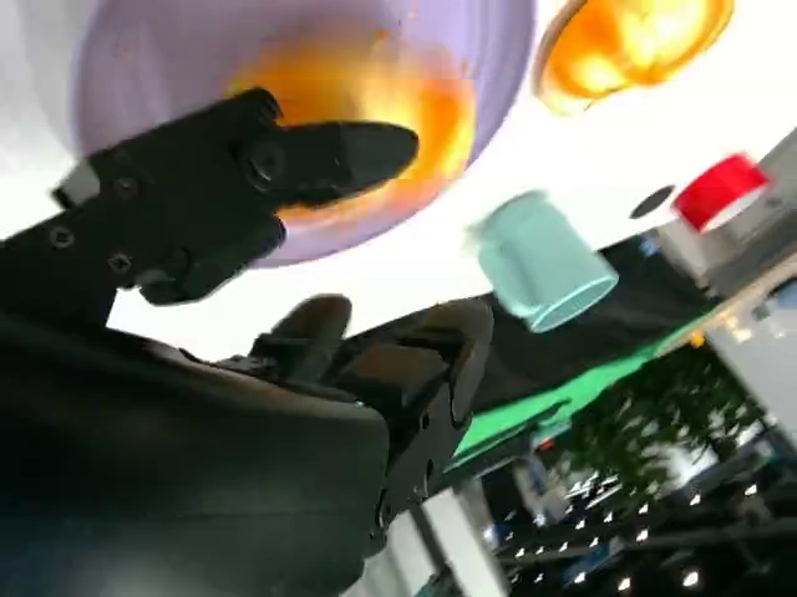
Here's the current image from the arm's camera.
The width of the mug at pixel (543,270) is 7.9 cm.
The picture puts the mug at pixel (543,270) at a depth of 36.6 cm.
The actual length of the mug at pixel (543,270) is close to 11.2 cm.
